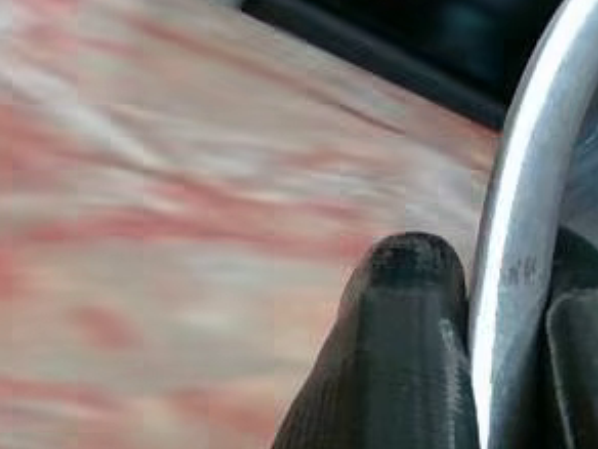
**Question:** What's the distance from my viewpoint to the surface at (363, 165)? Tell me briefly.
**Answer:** Its depth is about 63.0 centimetres.

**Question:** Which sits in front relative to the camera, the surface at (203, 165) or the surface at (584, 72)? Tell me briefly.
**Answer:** The surface at (584, 72) is nearer the lens.

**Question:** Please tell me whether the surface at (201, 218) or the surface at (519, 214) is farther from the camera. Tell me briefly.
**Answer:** That would be the surface at (201, 218).

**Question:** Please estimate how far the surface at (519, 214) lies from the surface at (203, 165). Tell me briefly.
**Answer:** That's roughly 43.2 centimetres.

